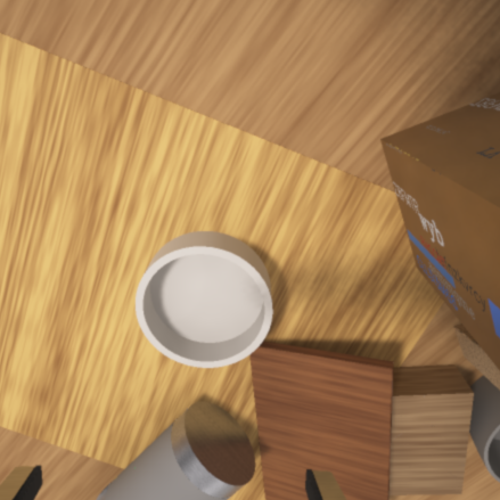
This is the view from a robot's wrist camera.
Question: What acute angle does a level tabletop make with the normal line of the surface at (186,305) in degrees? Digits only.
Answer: 90

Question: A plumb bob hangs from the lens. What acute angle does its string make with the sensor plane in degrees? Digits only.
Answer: 68

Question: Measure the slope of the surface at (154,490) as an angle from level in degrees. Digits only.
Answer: 38

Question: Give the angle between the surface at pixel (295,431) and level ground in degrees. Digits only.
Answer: 21

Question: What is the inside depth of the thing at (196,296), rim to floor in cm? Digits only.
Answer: 2.2

